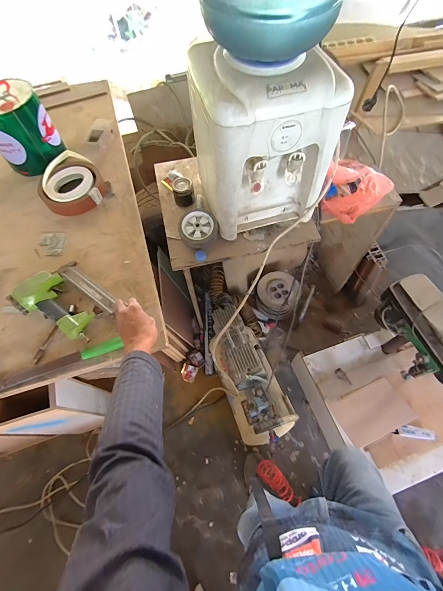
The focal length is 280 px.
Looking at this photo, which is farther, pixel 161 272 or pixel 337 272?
pixel 337 272

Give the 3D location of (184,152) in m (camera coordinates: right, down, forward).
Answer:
(-0.160, -0.610, 1.213)

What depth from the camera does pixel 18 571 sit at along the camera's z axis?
109.8 cm

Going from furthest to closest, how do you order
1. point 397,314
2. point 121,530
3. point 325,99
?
point 397,314
point 325,99
point 121,530

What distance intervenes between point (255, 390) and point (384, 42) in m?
1.430

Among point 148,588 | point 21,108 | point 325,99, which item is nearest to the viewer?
point 148,588

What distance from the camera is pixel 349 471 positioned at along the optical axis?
0.693 metres

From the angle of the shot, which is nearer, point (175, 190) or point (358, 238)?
point (175, 190)

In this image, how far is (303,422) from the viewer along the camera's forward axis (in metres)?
1.307

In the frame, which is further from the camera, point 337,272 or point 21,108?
point 337,272

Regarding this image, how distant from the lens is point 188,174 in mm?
1013

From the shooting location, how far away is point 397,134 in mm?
1345

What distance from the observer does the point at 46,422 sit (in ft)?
3.333

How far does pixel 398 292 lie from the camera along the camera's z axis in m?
0.988

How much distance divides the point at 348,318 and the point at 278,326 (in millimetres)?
393

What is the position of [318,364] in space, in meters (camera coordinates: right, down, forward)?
(0.416, 0.298, 1.217)

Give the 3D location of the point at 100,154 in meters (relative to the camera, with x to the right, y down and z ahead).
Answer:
(-0.384, -0.449, 0.902)

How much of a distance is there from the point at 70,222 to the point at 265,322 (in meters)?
1.017

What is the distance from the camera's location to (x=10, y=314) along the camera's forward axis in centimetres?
69.2

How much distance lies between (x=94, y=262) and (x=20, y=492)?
1.156 m

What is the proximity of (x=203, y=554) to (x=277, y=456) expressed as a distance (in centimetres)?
45.2

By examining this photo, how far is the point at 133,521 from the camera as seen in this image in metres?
0.252

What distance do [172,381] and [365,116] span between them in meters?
1.359
